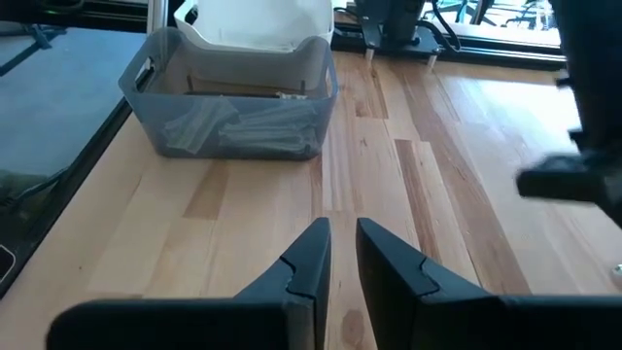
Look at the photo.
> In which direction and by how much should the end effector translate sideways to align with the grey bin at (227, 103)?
left 91 millimetres
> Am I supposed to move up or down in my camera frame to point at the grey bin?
up
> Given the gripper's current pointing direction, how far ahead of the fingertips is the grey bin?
193 millimetres
